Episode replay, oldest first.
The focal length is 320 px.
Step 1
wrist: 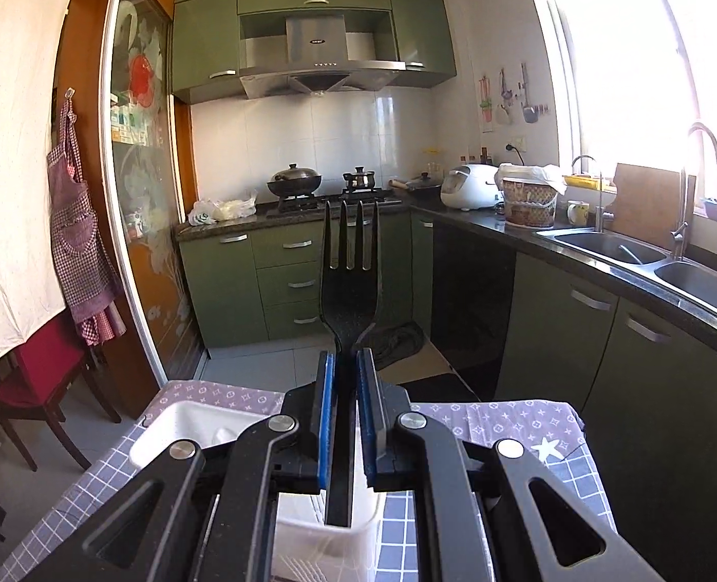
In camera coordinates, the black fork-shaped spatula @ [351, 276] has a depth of 0.4 ft.
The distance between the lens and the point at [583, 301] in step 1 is 2.0 ft.
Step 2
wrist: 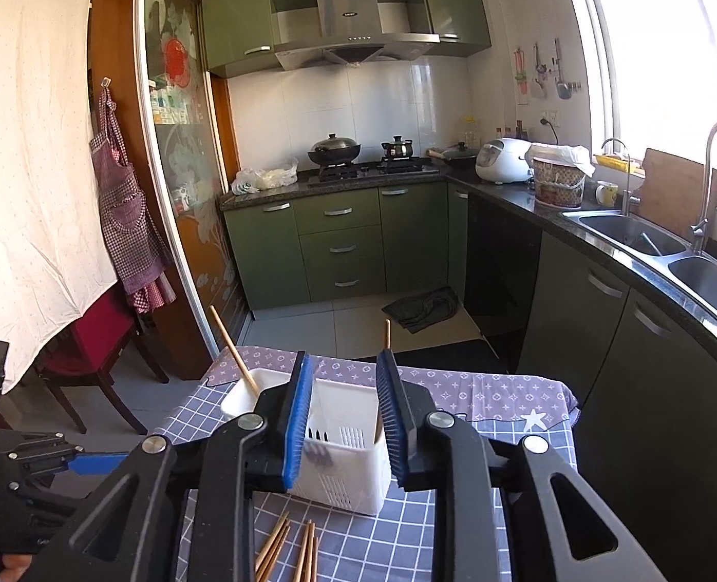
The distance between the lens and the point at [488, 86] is 5.4 ft.
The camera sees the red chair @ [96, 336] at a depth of 3.2 ft.
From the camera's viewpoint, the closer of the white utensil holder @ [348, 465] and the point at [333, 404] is the white utensil holder @ [348, 465].
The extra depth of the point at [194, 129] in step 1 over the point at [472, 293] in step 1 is 1.7 ft.
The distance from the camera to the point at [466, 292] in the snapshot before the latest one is 4.1 ft.
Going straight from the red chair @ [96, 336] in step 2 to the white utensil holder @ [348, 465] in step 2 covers 4.3 ft.
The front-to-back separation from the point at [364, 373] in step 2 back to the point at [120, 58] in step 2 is 0.8 ft.
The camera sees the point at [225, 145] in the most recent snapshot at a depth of 5.6 ft.
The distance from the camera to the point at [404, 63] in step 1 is 4.7 ft.
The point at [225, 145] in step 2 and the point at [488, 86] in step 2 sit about 5.8 ft from each other.
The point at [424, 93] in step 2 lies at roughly 6.2 ft from the camera.
